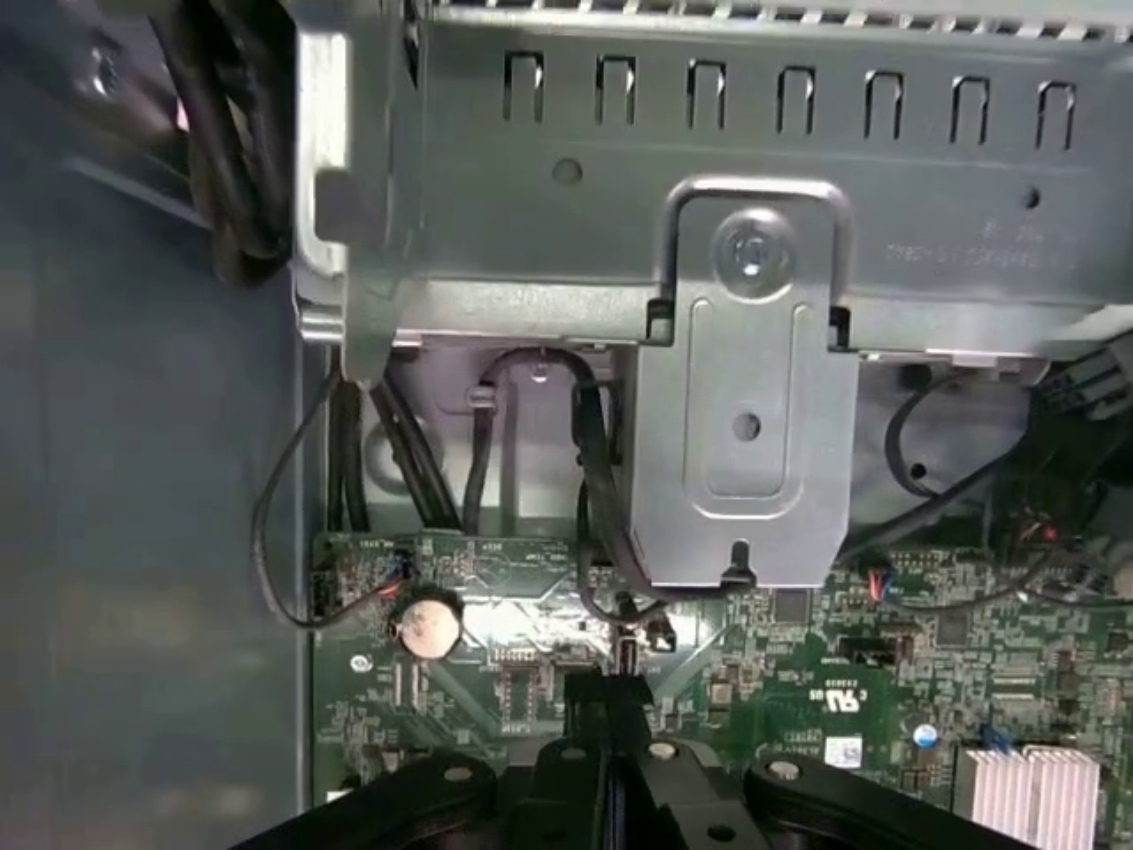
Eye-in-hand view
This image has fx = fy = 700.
### The metal drive bracket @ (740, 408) is the goal: which vertical direction on screen gets the motherboard @ (843, 680) there?
Up.

### Would you say the metal drive bracket is narrower than 67 millimetres? Write 1 for yes and 0 for no.
1

### depth check: moving the motherboard @ (843, 680) to the metal drive bracket, does it go closer to the camera or farther from it?
Closer.

### Which lateral direction should the motherboard @ (843, 680) be displaced in so that it is horizontally centred in the frame, the camera remaining stationary?
Left.

